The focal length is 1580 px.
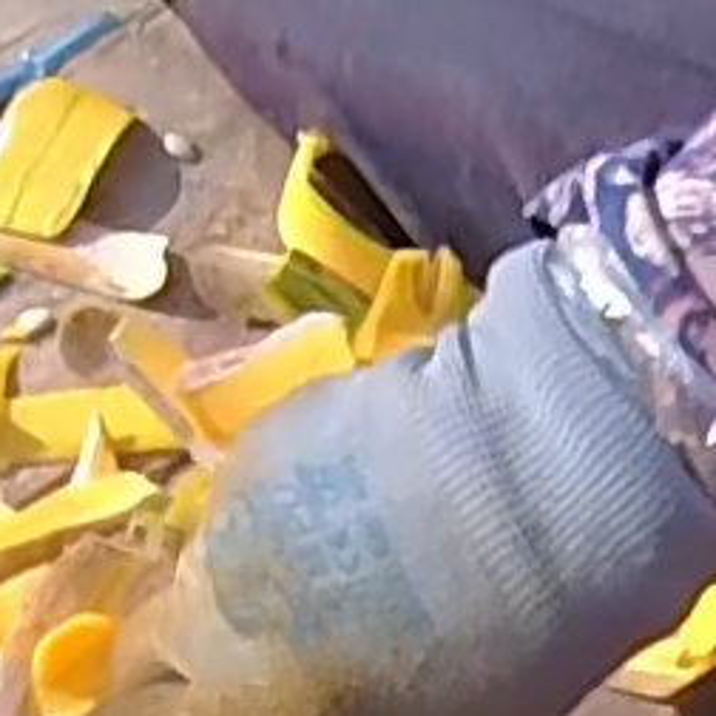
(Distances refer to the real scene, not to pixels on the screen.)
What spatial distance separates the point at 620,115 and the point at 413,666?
20.0 cm

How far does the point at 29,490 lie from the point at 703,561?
206mm

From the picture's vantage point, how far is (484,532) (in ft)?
0.960

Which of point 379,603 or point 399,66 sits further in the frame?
point 399,66

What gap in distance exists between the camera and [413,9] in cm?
45.3

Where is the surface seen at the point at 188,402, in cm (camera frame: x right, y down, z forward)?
(-4.7, 1.2, 43.6)

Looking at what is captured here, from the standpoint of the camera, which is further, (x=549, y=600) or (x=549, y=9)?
(x=549, y=9)

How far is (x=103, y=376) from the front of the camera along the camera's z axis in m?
0.448

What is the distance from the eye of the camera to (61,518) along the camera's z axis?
43.0 cm

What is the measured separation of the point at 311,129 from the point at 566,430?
0.646 ft

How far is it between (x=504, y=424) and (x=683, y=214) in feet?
0.174

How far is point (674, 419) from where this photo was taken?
29.0 cm

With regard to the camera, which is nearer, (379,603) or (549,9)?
(379,603)

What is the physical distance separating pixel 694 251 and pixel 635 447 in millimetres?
39

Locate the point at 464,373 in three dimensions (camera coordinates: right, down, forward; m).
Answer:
(0.020, 0.003, 0.307)

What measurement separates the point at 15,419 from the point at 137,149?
0.311 feet

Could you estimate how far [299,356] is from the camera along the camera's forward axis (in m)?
0.439

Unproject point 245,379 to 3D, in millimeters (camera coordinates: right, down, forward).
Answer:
(-31, 6, 439)

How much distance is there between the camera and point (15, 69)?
0.492 meters

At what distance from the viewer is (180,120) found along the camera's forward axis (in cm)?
49.0

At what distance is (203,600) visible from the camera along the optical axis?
0.297 m
